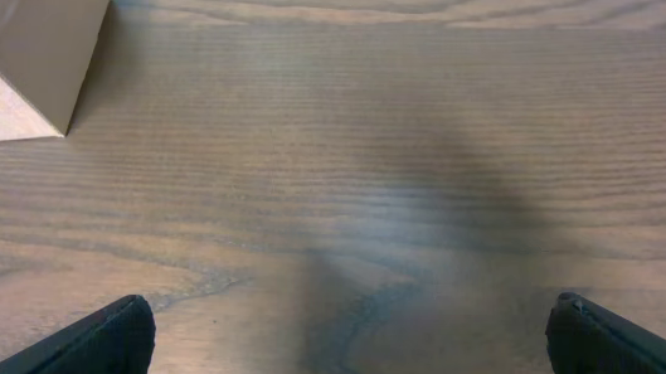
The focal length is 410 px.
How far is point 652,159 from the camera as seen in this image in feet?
0.711

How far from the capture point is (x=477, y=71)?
0.253 metres

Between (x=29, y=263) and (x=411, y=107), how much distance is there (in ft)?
0.710

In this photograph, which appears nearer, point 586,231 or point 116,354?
point 116,354

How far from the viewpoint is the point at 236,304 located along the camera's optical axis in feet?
0.624

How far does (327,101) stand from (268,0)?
0.355 ft

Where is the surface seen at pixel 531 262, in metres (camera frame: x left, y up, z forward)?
(-0.095, -0.036, 0.192)

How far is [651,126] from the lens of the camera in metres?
0.227

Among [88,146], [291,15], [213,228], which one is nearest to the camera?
[213,228]

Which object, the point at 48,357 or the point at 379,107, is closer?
the point at 48,357

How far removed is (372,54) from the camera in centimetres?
26.4

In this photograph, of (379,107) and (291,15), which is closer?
(379,107)

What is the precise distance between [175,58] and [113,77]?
40 millimetres

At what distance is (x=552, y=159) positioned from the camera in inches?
8.65

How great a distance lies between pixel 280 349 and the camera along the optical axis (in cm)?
18.0

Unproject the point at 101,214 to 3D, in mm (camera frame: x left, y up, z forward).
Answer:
(121, -14, 217)

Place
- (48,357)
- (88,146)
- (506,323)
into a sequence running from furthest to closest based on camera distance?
(88,146) → (506,323) → (48,357)

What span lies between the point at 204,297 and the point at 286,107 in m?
0.117

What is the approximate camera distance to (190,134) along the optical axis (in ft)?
0.786

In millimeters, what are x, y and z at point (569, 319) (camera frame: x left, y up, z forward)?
(-51, -28, 86)

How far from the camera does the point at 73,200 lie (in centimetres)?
22.1

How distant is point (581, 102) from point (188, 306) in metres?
0.245

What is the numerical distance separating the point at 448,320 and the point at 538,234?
6.4cm
